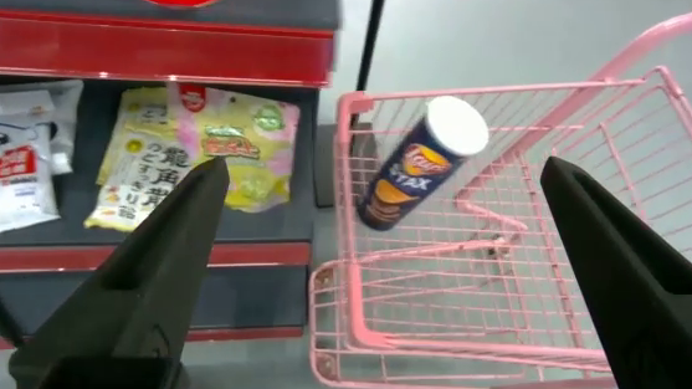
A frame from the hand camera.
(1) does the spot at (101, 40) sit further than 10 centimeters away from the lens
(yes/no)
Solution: yes
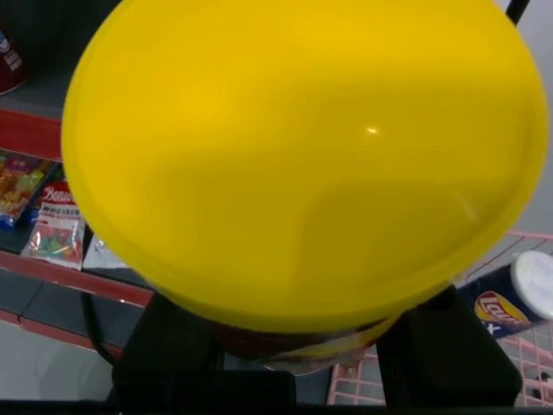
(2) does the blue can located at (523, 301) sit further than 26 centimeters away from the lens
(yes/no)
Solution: yes
